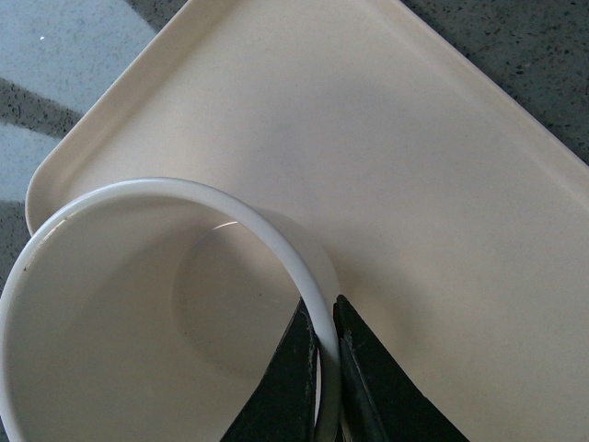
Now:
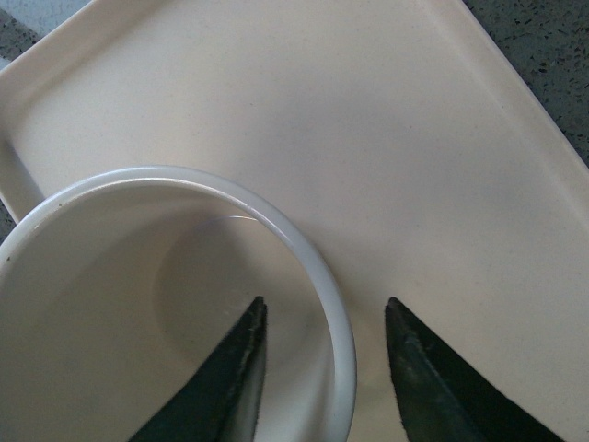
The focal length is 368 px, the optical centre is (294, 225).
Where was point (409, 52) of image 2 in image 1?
[393, 78]
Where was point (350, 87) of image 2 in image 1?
[344, 119]
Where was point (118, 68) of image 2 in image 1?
[139, 140]
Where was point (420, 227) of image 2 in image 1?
[430, 236]
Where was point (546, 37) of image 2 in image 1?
[517, 42]
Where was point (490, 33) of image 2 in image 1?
[464, 48]
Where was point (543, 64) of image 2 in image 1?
[519, 67]
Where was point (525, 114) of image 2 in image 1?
[511, 115]
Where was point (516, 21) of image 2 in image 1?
[486, 33]
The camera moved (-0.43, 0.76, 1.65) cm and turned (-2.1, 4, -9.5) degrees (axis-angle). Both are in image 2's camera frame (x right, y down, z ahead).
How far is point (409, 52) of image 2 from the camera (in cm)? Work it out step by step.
Match in image 1: (393, 78)
Lens distortion: small
Without the rotation = (393, 78) rotated by (2.1, -4, 9.5) degrees = (391, 81)
Shift in y = 81 - 52 = 29 px
Pixels from centre = 81 - 225 = -144 px
Depth = (focal length × move down - pixels from centre × move ahead) / shift = (368 × 0.76 - (-144) × 1.65) / 29 = (279.68 - (-237.6)) / 29 = 517.28 / 29 = 17.8 cm
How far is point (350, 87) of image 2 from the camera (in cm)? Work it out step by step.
Match in image 1: (344, 119)
Lens distortion: small
Without the rotation = (344, 119) rotated by (2.1, -4, 9.5) degrees = (336, 113)
Shift in y = 113 - 87 = 26 px
Pixels from centre = 113 - 225 = -112 px
Depth = (focal length × move down - pixels from centre × move ahead) / shift = (368 × 0.76 - (-112) × 1.65) / 26 = (279.68 - (-184.8)) / 26 = 464.48 / 26 = 17.9 cm
